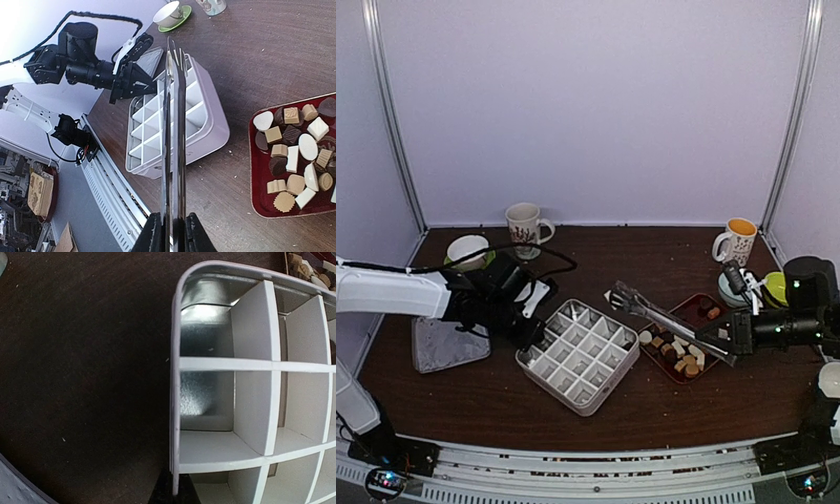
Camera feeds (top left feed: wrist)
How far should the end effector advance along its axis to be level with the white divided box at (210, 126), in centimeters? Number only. 13.5
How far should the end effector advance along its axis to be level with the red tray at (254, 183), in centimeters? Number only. 11.3
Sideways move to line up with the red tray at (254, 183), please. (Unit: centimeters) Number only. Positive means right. +12.0
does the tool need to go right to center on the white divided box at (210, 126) Yes.
